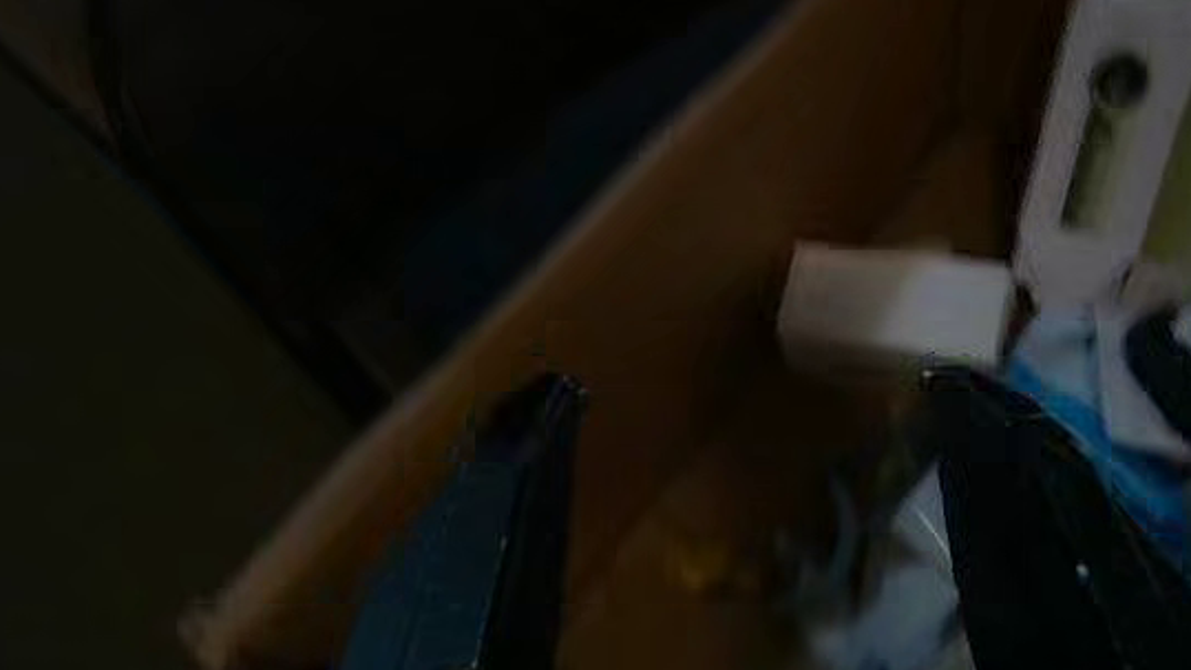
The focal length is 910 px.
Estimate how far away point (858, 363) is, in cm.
38.0
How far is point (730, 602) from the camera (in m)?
0.36
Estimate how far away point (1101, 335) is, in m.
0.36
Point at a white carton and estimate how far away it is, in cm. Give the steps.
Location: (898, 310)
Opposite edges: (781, 305), (1011, 319)
Apparent size = sqrt((1011 - 781)^2 + (319 - 305)^2) = 230 px
Real size: about 9.2 cm
Distance from the camera = focal length * real size / apparent size = 910 * 9.2 / 230 = 36.4 cm
